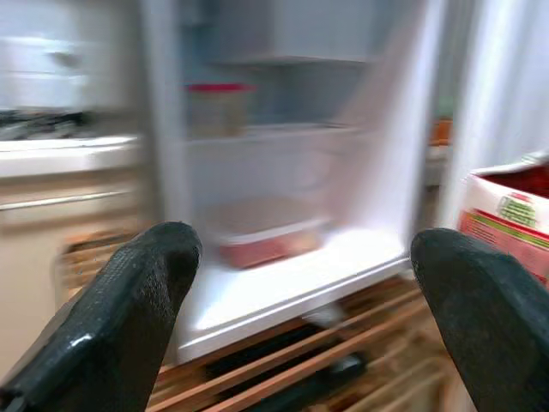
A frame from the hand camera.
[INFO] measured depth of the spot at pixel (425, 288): 0.10m.
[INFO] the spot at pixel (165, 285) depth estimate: 0.08m.
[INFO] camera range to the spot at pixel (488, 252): 0.07m.
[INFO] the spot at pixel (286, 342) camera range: 0.47m.
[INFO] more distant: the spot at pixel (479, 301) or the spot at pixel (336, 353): The spot at pixel (336, 353).
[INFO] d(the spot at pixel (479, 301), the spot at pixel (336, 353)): 0.40m.
